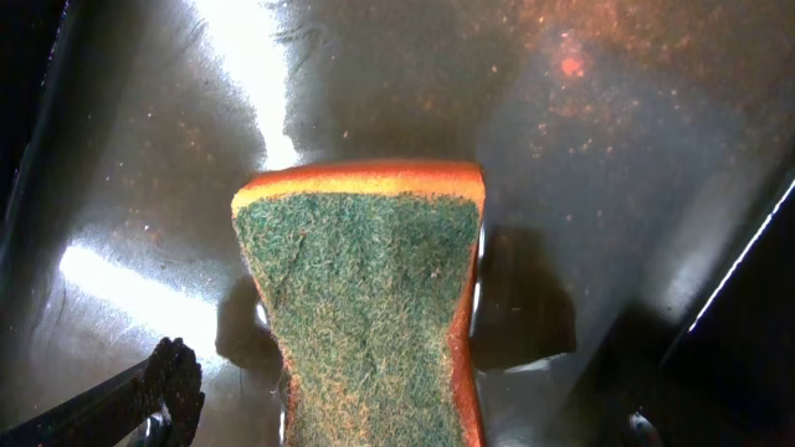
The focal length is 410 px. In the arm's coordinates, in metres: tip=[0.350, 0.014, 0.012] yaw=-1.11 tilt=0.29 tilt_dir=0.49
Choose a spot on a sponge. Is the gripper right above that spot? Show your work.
Sponge: pixel (357, 231)
Spot straight below the gripper: (395, 366)
Gap right in the image ≈ -0.009 m
Gap up in the image ≈ 0.032 m
Image right, in the arm's axes = (cos(yaw), sin(yaw)) = (cos(-1.11), sin(-1.11)) = (0.445, -0.896)
Image up, in the arm's axes = (-sin(yaw), cos(yaw)) = (0.896, 0.445)
Move = gap right · image right + gap up · image up = -0.009 · (0.445, -0.896) + 0.032 · (0.896, 0.445) = (0.025, 0.022) m
New position = tip + move = (0.350, 0.014) + (0.025, 0.022) = (0.375, 0.036) m
Distance to move = √(0.025² + 0.022²) = 0.033 m
Lined up (within 0.02 m)? 0.033 ≥ 0.02, so no
